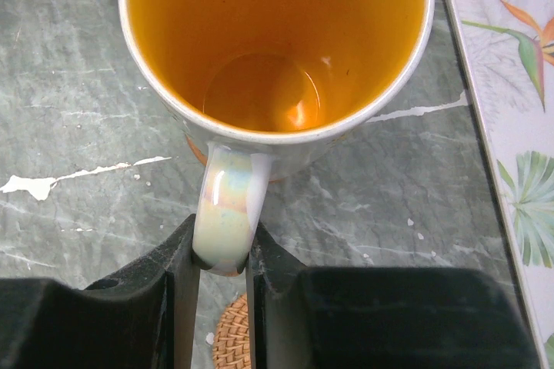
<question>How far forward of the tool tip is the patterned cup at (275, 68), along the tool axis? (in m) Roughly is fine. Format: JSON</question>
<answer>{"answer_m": 0.09}</answer>
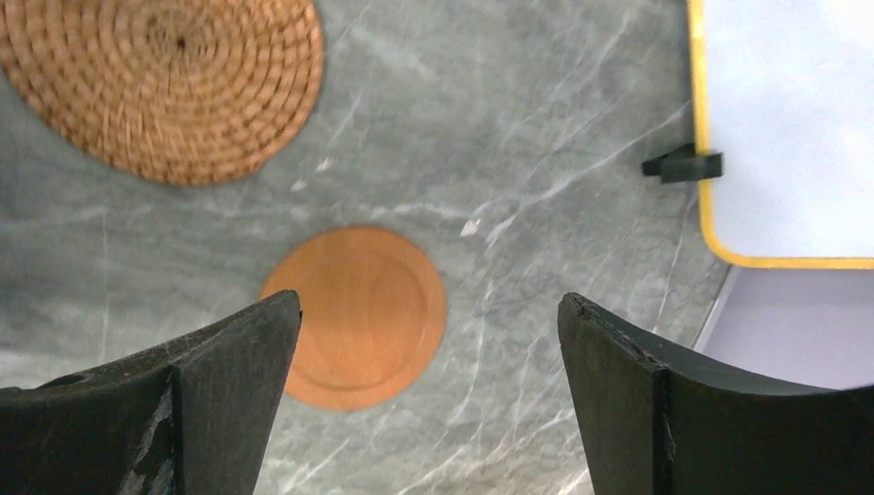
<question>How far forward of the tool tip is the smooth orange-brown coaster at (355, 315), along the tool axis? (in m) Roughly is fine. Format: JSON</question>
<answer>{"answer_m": 0.03}</answer>
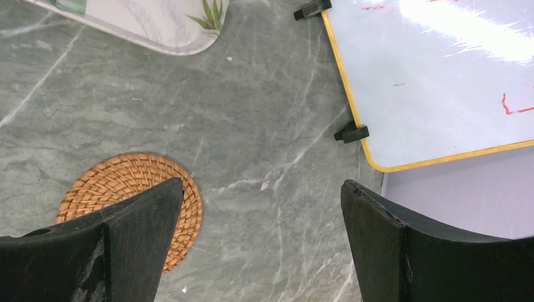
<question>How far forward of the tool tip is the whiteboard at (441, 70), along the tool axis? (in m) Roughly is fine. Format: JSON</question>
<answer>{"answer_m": 0.17}</answer>
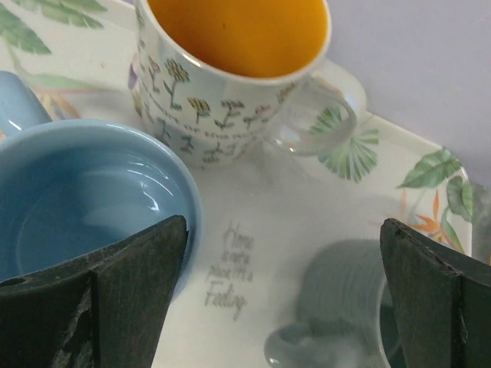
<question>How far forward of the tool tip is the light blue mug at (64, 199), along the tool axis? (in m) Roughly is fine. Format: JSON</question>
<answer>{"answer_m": 0.01}</answer>
